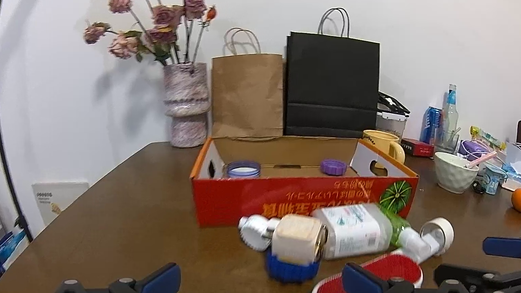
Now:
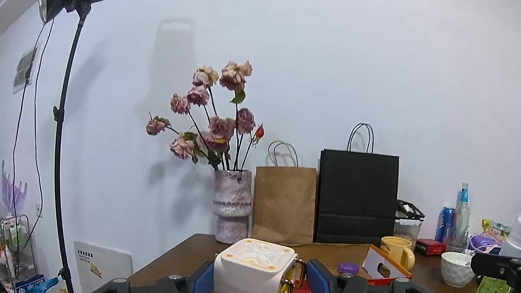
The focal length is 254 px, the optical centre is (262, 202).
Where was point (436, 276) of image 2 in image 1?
[428, 178]
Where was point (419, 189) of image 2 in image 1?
[401, 85]
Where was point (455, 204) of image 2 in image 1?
[441, 105]
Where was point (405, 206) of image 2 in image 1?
[388, 99]
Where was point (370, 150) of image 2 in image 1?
[346, 35]
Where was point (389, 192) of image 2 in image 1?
[369, 82]
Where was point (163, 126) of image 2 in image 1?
[103, 31]
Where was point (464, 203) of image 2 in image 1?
[451, 105]
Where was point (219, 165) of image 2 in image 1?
[168, 59]
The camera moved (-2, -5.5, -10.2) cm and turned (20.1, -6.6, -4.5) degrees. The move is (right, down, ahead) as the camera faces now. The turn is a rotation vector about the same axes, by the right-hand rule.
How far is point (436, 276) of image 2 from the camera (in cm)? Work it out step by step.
In image 1: (428, 178)
Lens distortion: too large to triangulate
Estimated depth ~ 55.4 cm
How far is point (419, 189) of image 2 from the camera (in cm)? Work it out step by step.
In image 1: (401, 85)
Lens distortion: too large to triangulate
Estimated depth ~ 80.1 cm
